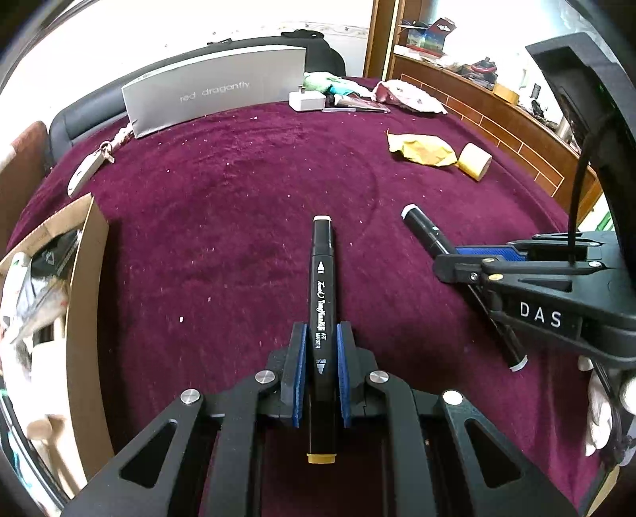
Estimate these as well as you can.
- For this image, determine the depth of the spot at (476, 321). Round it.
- approx. 14 cm
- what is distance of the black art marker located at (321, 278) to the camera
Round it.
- approx. 13 cm
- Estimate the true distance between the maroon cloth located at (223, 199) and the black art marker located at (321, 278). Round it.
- approx. 12 cm
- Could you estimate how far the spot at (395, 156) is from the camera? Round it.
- approx. 25 cm
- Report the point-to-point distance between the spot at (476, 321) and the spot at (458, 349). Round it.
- approx. 3 cm
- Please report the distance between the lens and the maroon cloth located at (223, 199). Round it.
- approx. 19 cm
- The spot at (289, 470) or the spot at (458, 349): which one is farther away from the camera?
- the spot at (458, 349)
